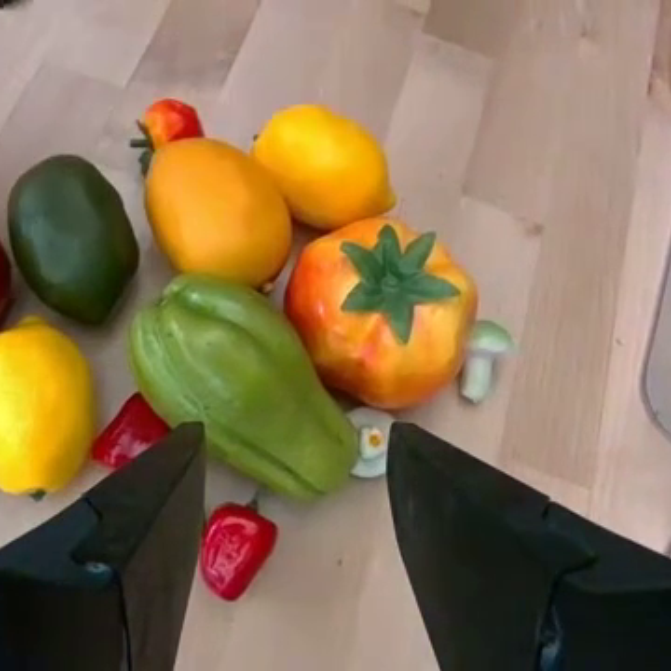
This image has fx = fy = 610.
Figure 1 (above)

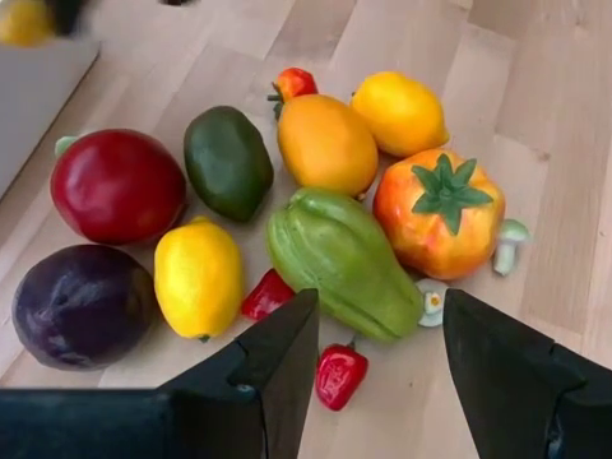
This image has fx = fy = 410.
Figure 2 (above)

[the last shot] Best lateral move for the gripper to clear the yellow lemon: right.
